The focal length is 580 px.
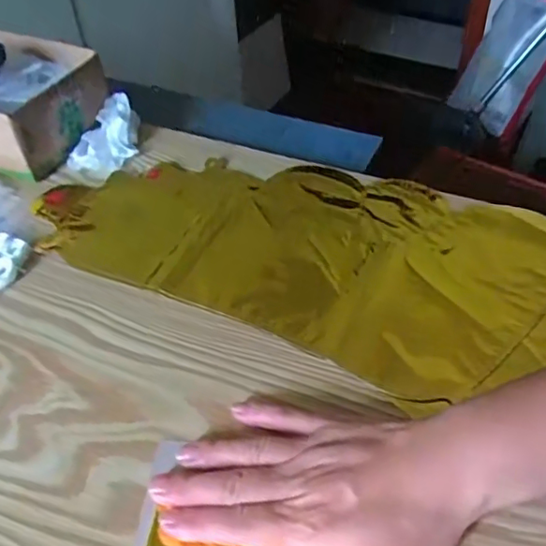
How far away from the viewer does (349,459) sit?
29.9 centimetres

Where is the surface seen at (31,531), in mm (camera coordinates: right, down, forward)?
(-127, 137, 323)

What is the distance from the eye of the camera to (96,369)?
395 mm

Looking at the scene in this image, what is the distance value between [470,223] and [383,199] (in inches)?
3.02

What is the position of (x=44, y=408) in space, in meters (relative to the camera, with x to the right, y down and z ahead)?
(-0.141, 0.084, 0.376)

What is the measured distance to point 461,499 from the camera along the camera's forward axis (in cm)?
27.5

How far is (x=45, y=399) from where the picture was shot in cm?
38.1

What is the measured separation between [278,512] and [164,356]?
0.474ft

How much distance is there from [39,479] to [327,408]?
16.9 centimetres

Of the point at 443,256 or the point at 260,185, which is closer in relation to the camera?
the point at 443,256

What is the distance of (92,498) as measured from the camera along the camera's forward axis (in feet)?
1.092

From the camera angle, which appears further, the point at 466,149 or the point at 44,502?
the point at 466,149

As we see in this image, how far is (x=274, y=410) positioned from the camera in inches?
13.70

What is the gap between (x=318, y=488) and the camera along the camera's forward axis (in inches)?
11.49

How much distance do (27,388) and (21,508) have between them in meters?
0.080

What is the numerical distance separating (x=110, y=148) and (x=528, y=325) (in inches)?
15.85

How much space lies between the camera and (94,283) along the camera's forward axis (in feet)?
1.480

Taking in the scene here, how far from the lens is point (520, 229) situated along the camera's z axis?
1.519 feet

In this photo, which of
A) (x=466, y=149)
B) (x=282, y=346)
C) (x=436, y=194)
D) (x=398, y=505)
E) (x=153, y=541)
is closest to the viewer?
(x=398, y=505)

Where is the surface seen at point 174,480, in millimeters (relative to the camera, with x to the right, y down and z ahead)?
(-53, 113, 324)

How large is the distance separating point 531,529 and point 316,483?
118 mm

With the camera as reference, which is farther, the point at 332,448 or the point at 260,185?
the point at 260,185

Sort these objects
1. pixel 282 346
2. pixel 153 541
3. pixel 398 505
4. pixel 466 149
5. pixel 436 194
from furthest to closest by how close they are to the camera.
pixel 466 149
pixel 436 194
pixel 282 346
pixel 153 541
pixel 398 505
